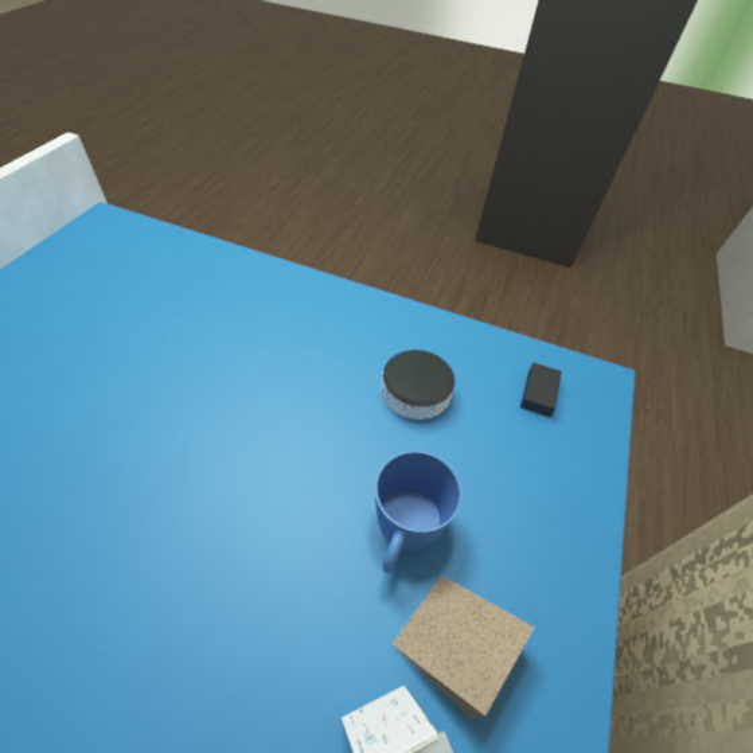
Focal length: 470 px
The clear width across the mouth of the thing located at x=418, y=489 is 2.9 inches.
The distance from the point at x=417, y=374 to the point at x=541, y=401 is 5.9 inches.
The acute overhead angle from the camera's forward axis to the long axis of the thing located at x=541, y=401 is 17°.
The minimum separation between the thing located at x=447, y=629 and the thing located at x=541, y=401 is 8.8 inches.
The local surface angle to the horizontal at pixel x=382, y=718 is 62°.
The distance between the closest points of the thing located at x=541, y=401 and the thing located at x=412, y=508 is 6.4 inches.
